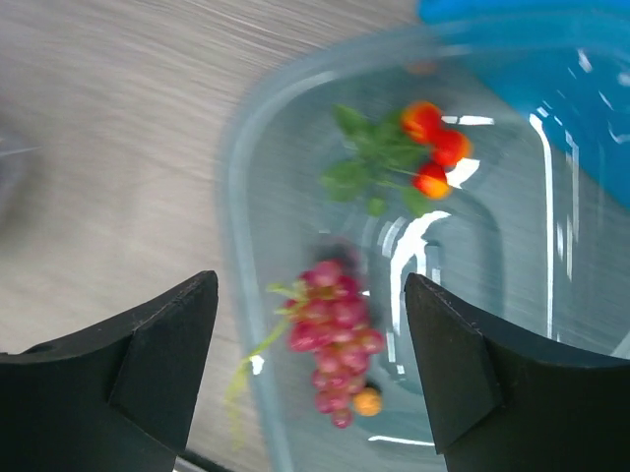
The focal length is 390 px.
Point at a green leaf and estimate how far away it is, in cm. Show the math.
Pixel: (416, 202)
Opposite edges: (407, 187), (424, 213)
Apparent size = sqrt((424 - 407)**2 + (213 - 187)**2) = 31 px
Actual size ~ 2.4 cm
Depth = focal length * actual size / apparent size = 390 * 2.4 / 31 = 30.2 cm
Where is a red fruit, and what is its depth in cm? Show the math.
Pixel: (451, 143)
Opposite edges: (434, 148), (471, 148)
Apparent size = 471 - 434 = 37 px
Actual size ~ 2.4 cm
Depth = focal length * actual size / apparent size = 390 * 2.4 / 37 = 25.3 cm
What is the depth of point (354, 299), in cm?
27.9
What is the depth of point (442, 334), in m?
0.107
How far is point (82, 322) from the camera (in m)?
0.386
